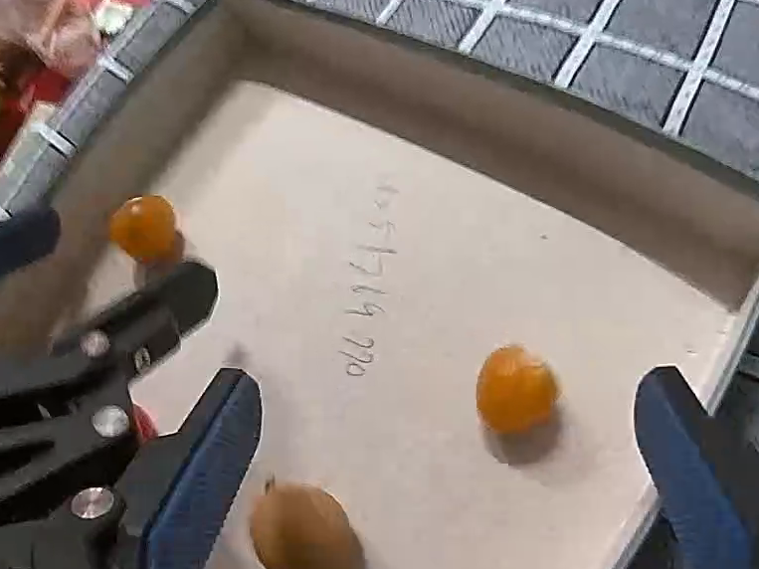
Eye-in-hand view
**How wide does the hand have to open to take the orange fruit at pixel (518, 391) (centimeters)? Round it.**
2 centimeters

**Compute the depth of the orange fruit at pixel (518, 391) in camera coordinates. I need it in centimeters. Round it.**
14 centimeters

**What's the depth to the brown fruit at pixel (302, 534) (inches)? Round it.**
5 inches

